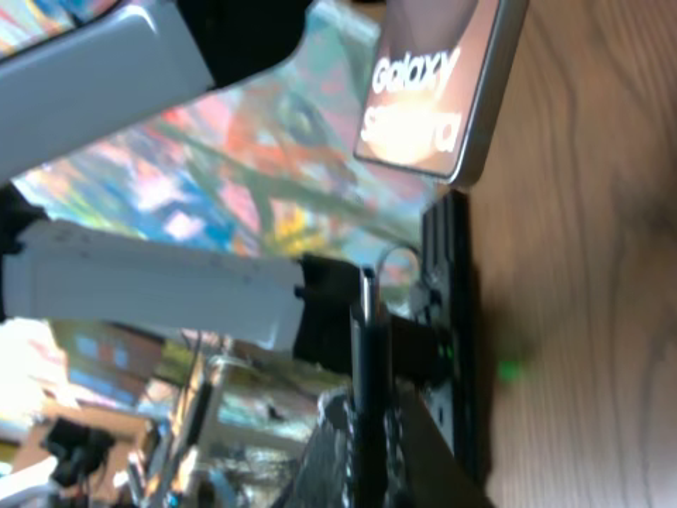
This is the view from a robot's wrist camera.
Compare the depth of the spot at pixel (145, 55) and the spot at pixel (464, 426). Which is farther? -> The spot at pixel (464, 426).
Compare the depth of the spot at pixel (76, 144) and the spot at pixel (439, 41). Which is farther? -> The spot at pixel (76, 144).
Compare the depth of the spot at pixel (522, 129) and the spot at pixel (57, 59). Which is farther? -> The spot at pixel (522, 129).
